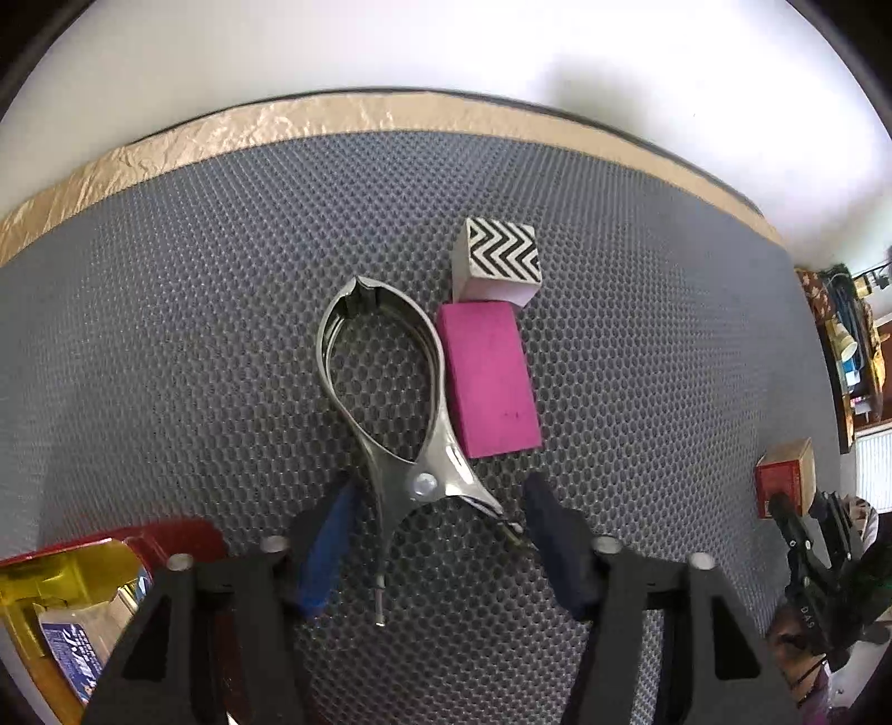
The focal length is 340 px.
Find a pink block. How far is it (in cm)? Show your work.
Location: (490, 391)
Endpoints: (473, 302), (501, 453)
Size in the image = sqrt((501 - 473)^2 + (453 - 302)^2) = 154 px
True size: about 6.1 cm
Distance from the camera = focal length * true size / size in the image = 340 * 6.1 / 154 = 13.5 cm
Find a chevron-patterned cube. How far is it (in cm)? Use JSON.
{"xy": [494, 255], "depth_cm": 13.1}
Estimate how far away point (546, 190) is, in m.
0.184
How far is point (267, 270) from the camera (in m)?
0.139
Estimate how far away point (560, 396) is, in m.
0.151
